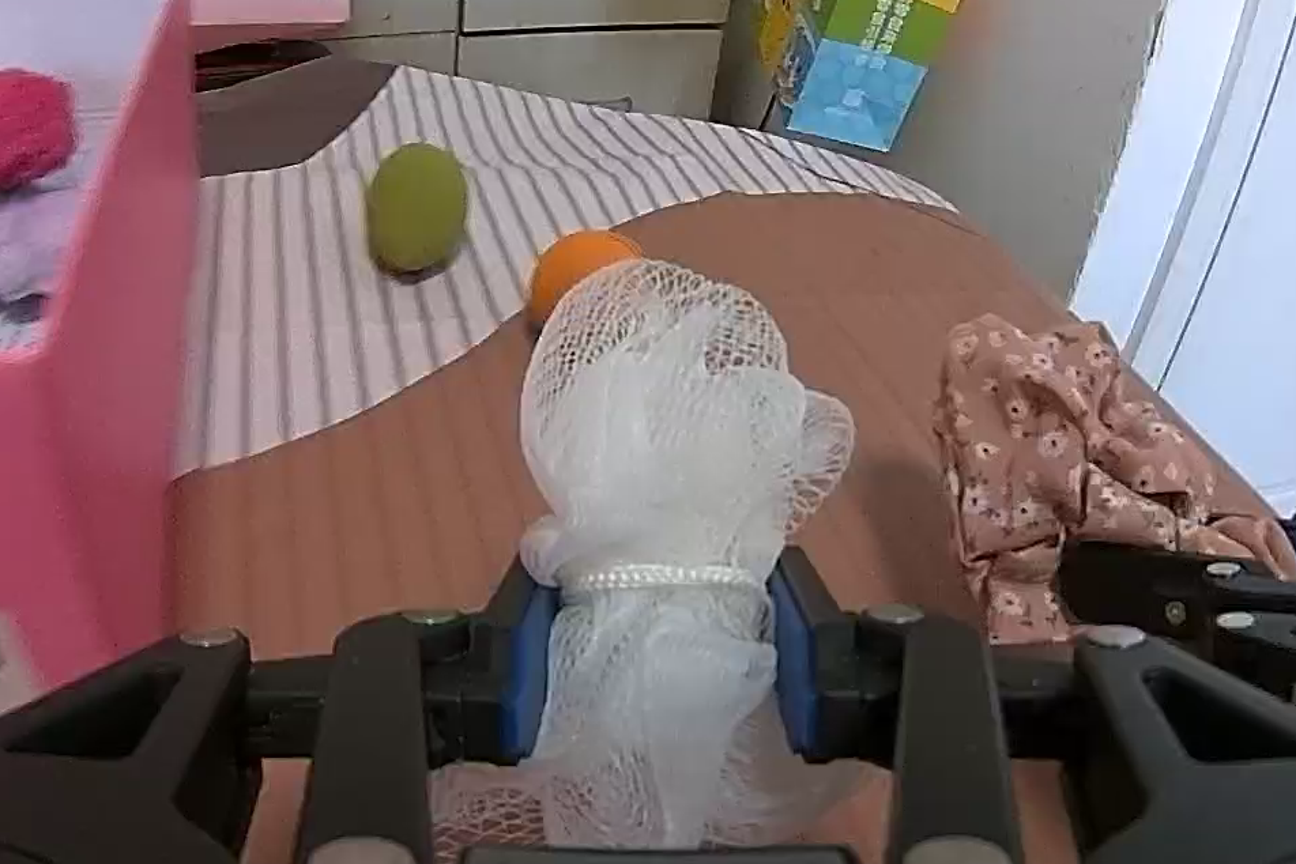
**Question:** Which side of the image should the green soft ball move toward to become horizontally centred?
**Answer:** right

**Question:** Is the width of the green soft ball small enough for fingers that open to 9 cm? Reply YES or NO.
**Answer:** YES

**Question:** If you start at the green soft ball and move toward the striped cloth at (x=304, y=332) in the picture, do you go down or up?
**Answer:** down

